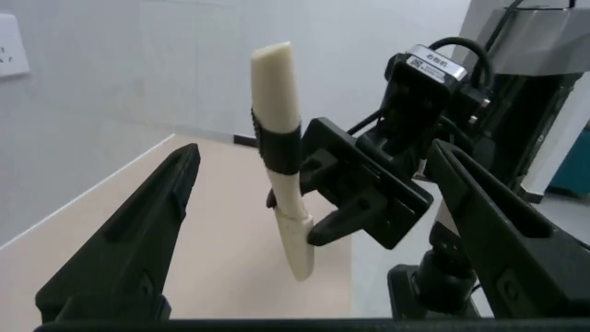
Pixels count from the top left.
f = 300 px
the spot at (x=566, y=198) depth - 2.505 m
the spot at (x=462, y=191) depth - 0.106 m
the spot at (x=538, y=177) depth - 2.336 m
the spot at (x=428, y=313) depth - 0.471 m
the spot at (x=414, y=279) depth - 0.507 m
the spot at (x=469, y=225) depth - 0.103 m
